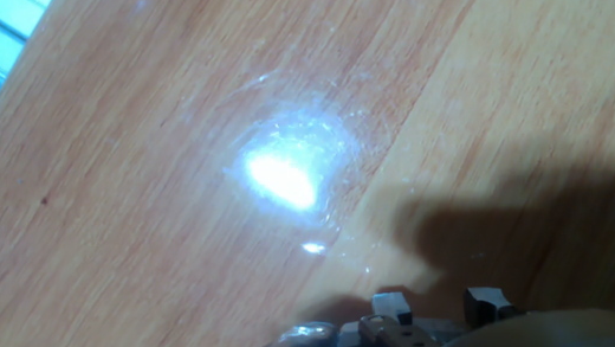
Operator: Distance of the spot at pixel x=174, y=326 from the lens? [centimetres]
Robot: roughly 24.4cm
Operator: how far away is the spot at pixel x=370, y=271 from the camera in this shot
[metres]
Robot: roughly 0.237m
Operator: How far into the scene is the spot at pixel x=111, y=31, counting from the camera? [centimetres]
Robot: roughly 25.0cm
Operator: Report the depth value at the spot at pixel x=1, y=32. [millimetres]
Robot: roughly 255mm
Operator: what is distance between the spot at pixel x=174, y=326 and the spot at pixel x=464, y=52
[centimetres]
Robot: roughly 17.8cm
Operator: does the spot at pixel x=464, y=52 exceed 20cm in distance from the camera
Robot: yes
